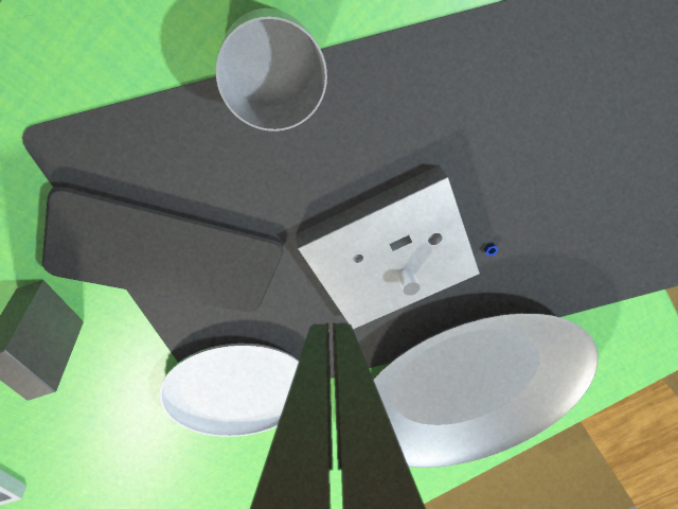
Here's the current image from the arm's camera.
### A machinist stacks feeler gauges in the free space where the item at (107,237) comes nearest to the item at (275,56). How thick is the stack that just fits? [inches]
3.5 inches

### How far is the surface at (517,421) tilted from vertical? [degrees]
62 degrees

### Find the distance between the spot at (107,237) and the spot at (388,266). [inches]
8.0 inches

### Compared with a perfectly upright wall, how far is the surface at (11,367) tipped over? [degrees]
90 degrees

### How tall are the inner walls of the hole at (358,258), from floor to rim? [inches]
0.2 inches

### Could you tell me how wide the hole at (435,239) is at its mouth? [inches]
0.4 inches

